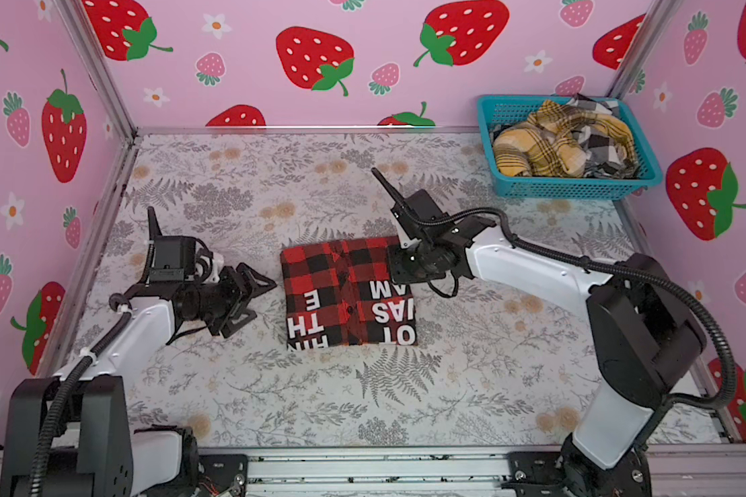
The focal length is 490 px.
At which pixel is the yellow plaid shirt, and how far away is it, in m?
(555, 142), 1.076 m
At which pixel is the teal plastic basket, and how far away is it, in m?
(495, 109), 1.180 m
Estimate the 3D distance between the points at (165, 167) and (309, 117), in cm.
37.0
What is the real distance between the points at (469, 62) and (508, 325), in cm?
58.1
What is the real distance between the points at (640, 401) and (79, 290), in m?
0.982
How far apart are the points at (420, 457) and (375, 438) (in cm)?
7.7
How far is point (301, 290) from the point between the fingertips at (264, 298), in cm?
7.8
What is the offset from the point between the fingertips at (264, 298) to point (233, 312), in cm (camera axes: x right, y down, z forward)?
-3.6, -0.1, -9.0
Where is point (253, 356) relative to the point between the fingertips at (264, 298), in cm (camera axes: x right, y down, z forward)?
-2.1, 10.5, 0.5
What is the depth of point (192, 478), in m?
0.675
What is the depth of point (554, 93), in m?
1.195
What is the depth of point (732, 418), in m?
0.853
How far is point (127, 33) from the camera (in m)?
1.062
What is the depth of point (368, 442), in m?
0.794
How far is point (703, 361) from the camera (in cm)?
91.9
